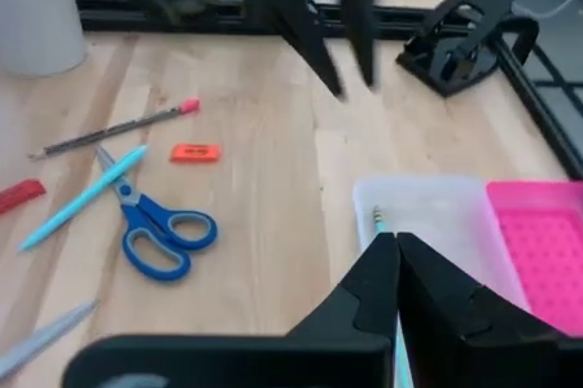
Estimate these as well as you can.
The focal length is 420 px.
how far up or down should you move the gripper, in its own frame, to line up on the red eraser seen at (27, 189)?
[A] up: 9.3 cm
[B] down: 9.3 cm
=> [B] down: 9.3 cm
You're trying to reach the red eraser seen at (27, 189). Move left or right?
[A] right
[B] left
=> [B] left
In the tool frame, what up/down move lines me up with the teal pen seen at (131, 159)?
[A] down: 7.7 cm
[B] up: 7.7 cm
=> [A] down: 7.7 cm
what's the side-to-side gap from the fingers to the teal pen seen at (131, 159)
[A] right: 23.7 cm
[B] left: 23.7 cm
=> [B] left: 23.7 cm
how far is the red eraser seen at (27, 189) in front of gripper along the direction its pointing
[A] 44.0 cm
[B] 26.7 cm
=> [B] 26.7 cm
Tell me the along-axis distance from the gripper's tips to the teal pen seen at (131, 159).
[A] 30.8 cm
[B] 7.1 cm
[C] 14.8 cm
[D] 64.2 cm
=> [A] 30.8 cm
